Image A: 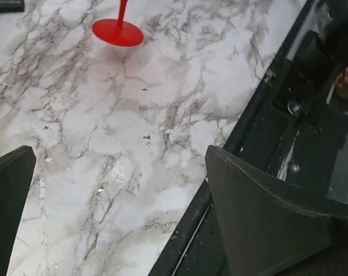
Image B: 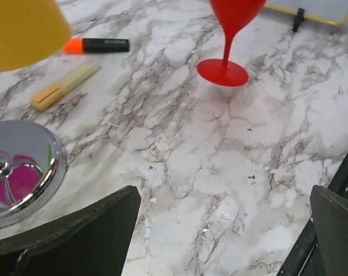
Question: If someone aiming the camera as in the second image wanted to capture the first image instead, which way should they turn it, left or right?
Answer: Right.

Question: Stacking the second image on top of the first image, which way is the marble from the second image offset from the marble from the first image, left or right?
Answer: Right.

